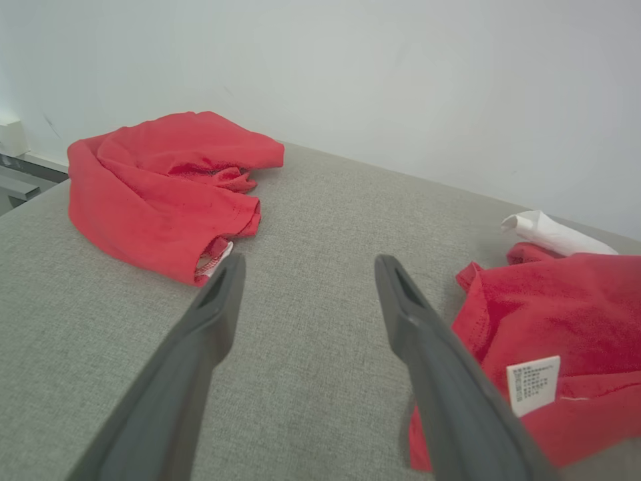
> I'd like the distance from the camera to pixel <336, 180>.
0.377 m.
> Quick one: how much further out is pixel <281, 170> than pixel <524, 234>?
0.107 m.
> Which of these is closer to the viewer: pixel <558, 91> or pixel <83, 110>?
Pixel <558, 91>.
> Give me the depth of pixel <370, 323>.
0.222 m.
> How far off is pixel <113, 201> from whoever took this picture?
0.232 m.
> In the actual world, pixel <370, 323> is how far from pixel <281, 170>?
0.215 m.
